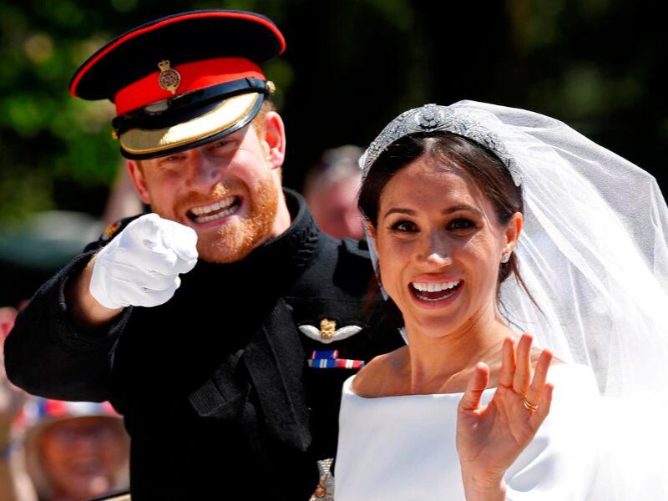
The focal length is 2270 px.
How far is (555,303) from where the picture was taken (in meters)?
5.31

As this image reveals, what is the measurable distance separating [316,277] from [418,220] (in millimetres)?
1553

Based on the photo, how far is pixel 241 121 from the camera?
606cm

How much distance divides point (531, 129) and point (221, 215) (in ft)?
3.50

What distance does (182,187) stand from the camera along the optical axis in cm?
597

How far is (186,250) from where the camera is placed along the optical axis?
16.4 feet

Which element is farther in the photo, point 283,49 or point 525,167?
point 283,49

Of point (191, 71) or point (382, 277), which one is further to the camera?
point (191, 71)

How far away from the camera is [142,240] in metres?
4.93

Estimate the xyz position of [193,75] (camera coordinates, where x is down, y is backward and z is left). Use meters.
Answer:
(-0.47, -6.13, 0.38)

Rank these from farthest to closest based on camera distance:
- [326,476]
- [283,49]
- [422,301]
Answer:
[283,49]
[326,476]
[422,301]

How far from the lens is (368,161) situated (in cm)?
517

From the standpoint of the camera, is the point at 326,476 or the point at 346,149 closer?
the point at 326,476

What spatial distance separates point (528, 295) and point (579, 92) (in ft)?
58.5

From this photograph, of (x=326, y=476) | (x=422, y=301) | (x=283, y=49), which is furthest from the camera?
(x=283, y=49)

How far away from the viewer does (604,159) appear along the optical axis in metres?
5.28

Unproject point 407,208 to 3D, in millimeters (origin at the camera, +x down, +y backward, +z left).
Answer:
(-89, -4806, -155)

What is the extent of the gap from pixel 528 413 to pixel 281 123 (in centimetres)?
256

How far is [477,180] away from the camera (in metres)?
4.78

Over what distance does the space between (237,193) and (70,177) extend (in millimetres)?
12134

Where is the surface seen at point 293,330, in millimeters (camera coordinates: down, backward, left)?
(216, -6144, 110)

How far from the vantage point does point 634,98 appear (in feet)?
60.6

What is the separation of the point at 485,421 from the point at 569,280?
1.15 meters
